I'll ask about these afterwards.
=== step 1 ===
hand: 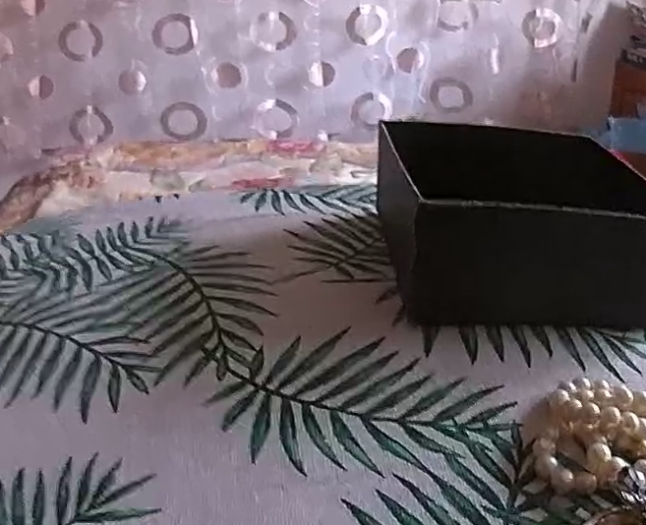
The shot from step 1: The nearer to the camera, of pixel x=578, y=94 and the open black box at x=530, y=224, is the open black box at x=530, y=224.
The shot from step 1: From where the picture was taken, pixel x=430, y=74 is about 208.9 cm away.
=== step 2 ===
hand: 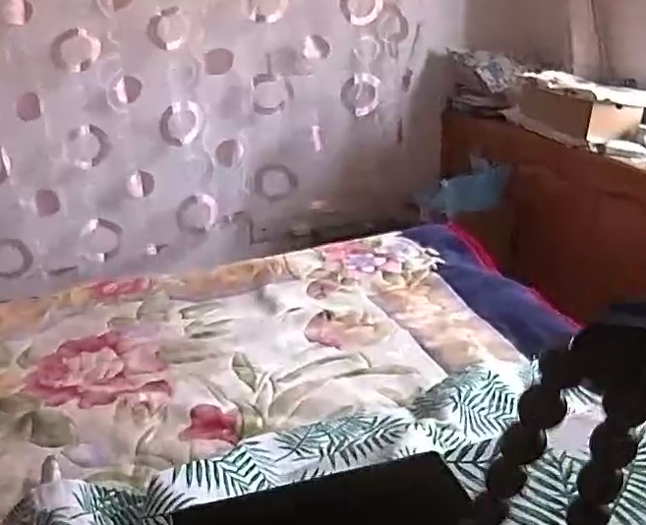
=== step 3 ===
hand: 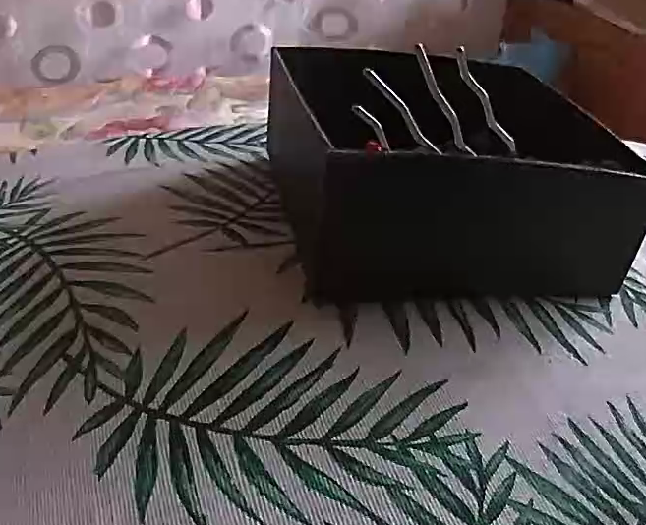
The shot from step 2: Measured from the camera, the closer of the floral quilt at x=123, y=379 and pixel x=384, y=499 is pixel x=384, y=499.
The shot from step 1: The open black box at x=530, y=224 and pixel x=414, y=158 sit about 12.0 cm from each other.
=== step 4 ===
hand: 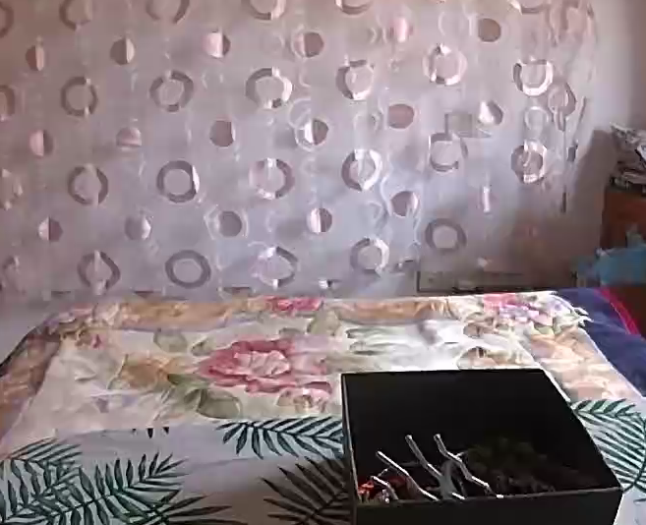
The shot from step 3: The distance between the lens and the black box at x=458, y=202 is 18.7 cm.
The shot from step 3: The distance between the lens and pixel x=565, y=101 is 25.9 cm.
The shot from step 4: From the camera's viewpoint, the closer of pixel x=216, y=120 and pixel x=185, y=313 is pixel x=185, y=313.
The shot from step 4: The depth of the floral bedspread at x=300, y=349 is 126.6 cm.
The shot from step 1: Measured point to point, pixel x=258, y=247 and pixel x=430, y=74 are 193.7 cm apart.
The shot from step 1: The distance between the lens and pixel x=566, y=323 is 25.1 cm.
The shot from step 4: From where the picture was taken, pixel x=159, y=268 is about 214.7 cm away.
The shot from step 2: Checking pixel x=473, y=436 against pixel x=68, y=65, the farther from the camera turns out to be pixel x=68, y=65.
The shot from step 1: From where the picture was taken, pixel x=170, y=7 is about 189.1 cm away.
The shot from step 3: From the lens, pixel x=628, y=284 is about 23.7 cm away.
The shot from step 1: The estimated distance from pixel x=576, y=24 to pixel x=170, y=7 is 140.1 cm.
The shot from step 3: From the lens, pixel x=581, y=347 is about 19.7 cm away.
